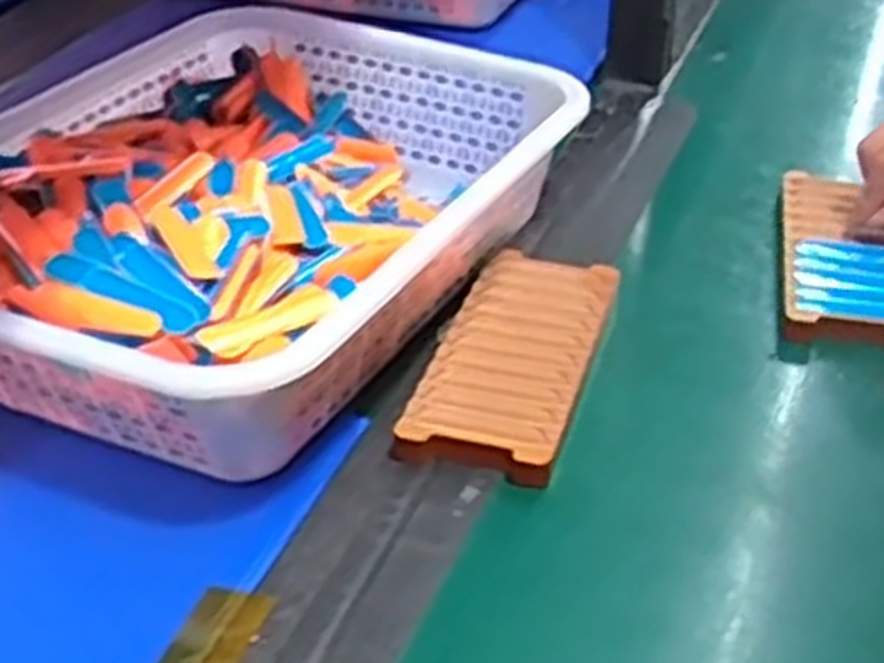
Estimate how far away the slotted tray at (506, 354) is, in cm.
61.3
